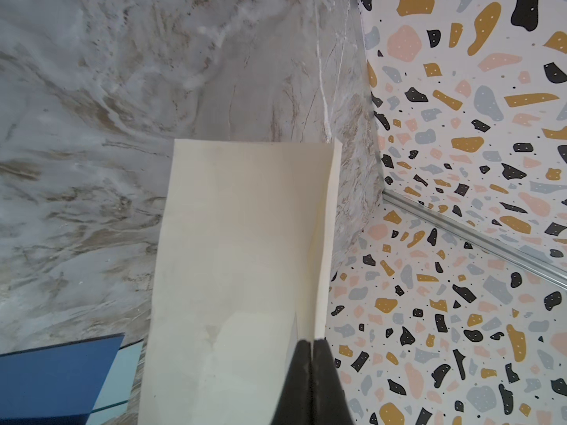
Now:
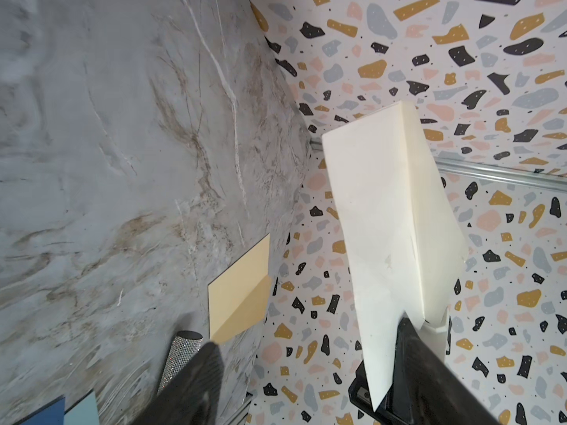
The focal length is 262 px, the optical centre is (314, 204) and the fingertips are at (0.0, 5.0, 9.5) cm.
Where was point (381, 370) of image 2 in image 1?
out of view
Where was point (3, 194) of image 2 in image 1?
[153, 163]
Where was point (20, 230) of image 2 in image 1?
[151, 192]
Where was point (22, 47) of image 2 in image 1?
[203, 67]
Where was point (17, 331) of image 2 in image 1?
[119, 267]
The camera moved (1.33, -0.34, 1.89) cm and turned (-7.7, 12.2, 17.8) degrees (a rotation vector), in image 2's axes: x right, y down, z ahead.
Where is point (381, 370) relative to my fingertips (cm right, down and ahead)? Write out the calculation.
Same point in image 1: out of view, so can't triangulate
Estimated depth ≈ 21.4 cm
Right of the camera ≈ 5.5 cm
Down from the camera ≈ 12.7 cm
From the fingertips = (right, down, depth) − fingertips = (5.5, 12.7, 21.4) − (0.0, 5.0, 9.5) = (5.5, 7.7, 11.9) cm
Between the fingers? no
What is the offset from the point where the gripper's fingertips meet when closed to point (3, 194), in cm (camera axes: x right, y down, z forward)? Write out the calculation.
Same point in image 1: (153, 163)
Lens distortion: small
With the camera's turn undone = (153, 163) rotated by (7.7, -12.2, -17.8) degrees = (47, 188)
Disparity in x = 47 − 3 = 44 px
Pixels from centre = 47 − 314 = -267 px
Depth = (focal length × move right − pixels from centre × move ahead) ÷ disparity = (262 × 1.33 − (-267) × 1.89) ÷ 44 = (348.46 − (-504.63)) ÷ 44 = 853.09 ÷ 44 = 19.4 cm
Right of the camera = (x − centre x) × depth ÷ focal length = (3 − 314) × 19.4 ÷ 262 = -23.0 cm
Down from the camera = (y − centre y) × depth ÷ focal length = (194 − 204) × 19.4 ÷ 262 = -0.7 cm
From the fingertips = (right, down, depth) − fingertips = (-23.0, -0.7, 19.4) − (0.0, 5.0, 9.5) = (-23.0, -5.7, 9.9) cm
Between the fingers? no
